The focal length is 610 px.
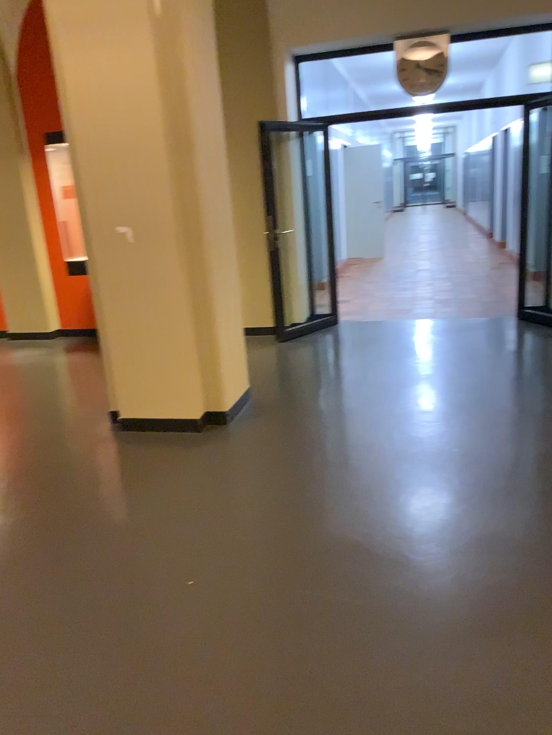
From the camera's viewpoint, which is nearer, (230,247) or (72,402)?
(230,247)

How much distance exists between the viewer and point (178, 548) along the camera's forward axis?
257 cm

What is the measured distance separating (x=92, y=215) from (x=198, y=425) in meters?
1.43

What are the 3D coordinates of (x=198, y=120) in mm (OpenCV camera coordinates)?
(-445, -1392, 3564)

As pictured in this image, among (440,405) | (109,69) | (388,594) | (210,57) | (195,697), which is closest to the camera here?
(195,697)

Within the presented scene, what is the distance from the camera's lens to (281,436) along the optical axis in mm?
3656

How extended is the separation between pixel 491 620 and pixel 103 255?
9.23 feet

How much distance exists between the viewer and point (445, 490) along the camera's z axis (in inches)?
113

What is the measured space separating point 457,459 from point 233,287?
1.76m

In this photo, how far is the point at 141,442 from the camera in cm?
372

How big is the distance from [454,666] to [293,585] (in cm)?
64

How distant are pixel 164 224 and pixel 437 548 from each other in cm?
227

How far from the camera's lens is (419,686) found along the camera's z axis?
69.9 inches

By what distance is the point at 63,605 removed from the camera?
2264mm

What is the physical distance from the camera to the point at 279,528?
267 centimetres

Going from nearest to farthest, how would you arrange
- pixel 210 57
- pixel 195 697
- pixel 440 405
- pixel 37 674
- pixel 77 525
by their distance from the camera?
1. pixel 195 697
2. pixel 37 674
3. pixel 77 525
4. pixel 210 57
5. pixel 440 405

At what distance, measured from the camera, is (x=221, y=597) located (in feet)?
7.35

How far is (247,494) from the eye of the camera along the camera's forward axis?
300 centimetres

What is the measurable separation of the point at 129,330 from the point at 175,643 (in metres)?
2.12

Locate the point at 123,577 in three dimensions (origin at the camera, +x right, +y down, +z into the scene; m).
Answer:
(-0.59, 0.85, 2.40)

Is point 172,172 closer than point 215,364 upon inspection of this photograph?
Yes

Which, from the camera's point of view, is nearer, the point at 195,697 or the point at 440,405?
the point at 195,697

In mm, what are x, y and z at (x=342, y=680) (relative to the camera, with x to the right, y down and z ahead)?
(200, 954, 1817)
